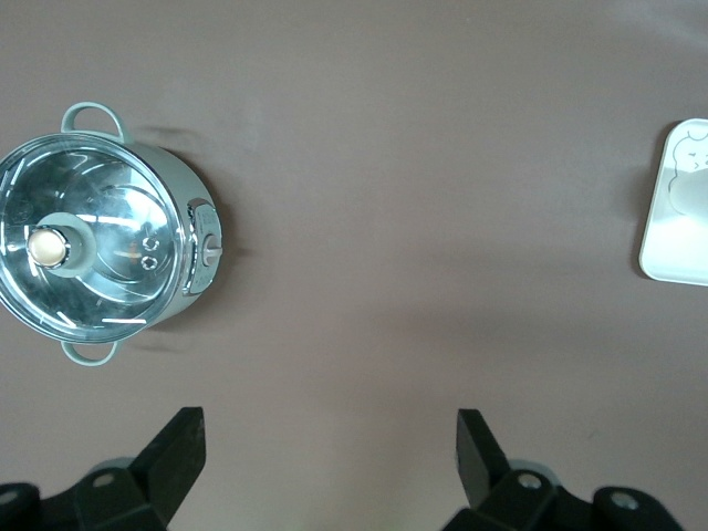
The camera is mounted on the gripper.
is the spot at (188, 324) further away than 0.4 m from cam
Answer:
Yes.
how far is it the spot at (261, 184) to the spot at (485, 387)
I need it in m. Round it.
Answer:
~0.45 m.
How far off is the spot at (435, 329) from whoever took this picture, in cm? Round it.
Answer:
~63 cm.
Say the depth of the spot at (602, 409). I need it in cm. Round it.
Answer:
~65 cm.
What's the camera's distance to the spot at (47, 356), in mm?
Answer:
~653 mm.
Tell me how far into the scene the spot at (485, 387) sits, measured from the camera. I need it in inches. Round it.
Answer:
~25 in.
